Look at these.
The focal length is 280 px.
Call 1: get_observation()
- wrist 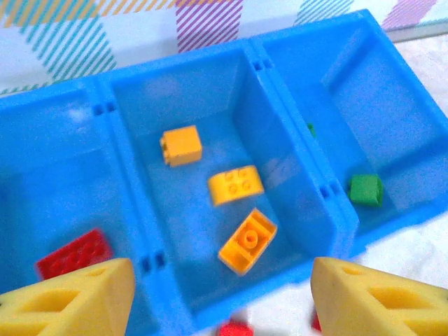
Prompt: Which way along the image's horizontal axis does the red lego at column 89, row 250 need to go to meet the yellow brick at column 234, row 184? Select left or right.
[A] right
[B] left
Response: [A]

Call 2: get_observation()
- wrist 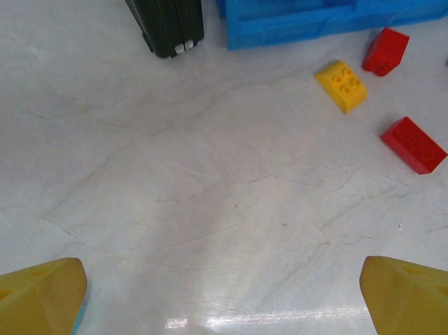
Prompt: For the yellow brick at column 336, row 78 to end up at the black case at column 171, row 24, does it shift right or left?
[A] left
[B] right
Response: [A]

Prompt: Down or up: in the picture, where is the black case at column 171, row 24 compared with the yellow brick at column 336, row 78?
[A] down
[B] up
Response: [B]

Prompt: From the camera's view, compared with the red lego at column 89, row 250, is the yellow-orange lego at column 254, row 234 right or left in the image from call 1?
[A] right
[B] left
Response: [A]

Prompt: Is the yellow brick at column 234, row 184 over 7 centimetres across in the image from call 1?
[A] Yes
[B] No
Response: [B]

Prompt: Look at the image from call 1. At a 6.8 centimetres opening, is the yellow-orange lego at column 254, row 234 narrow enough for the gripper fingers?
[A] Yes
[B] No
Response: [A]

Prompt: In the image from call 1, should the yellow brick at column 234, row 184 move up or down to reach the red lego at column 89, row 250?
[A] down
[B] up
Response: [A]

